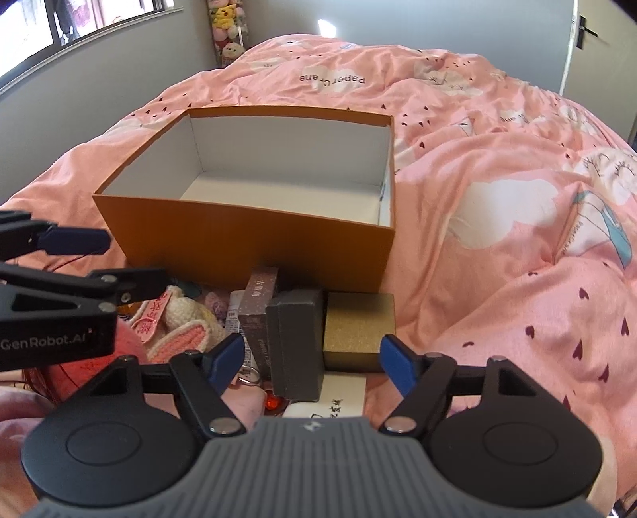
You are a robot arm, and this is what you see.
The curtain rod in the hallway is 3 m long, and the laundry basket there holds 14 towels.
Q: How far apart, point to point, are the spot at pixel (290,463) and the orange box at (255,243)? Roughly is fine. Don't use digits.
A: twenty-one centimetres
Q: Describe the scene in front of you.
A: A large open, empty box with a white interior rests on a bed covered in pink, patterned bedding. Several smaller boxes and some plush toys are gathered in front of it, near my gripper. There is a window at the upper left and a door at the upper right.
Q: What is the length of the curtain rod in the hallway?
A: The curtain rod in the hallway is 3 m long.
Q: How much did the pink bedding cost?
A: I can't tell its price from the photo.
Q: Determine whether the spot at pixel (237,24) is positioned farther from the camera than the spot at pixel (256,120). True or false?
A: true
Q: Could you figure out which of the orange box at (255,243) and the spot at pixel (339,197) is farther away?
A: the spot at pixel (339,197)
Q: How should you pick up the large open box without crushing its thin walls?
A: Grip one wall gently near a corner.
